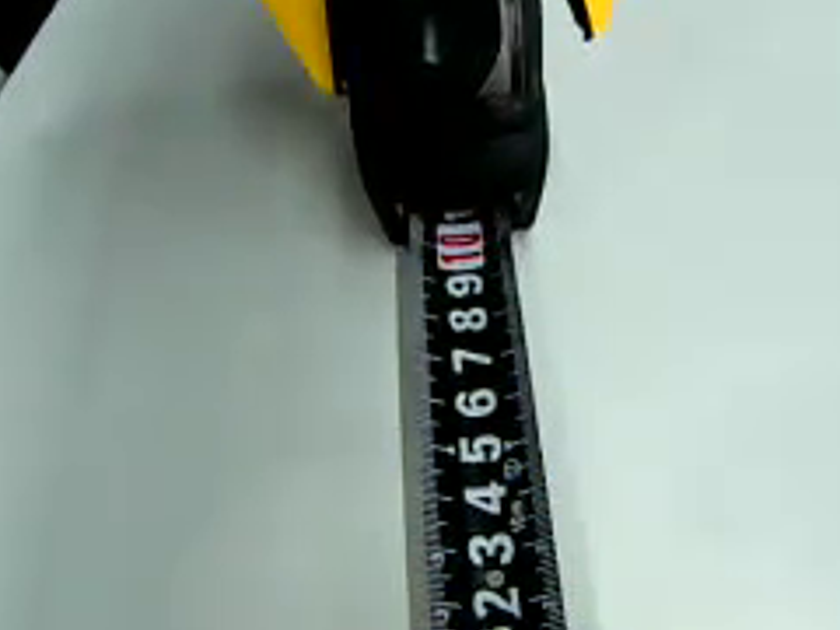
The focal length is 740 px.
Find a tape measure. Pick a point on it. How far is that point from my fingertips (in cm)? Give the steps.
Where the fingertips would meet: at (531, 628), depth: about 12.5 cm
Tape measure: at (495, 628), depth: about 11.7 cm
Forward = object depth - fingertip depth = 11.7 - 12.5 = -0.8 cm
Right of the fingertips: about -0.6 cm
Down from the fingertips: about -0.4 cm
Straight-line distance = sqrt(forward^2 + right^2 + down^2) = sqrt((-0.8)^2 + (-0.6)^2 + (-0.4)^2) = 1.1 cm
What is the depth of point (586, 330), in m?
0.166
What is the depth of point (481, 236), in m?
0.170
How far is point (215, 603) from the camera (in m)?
0.131
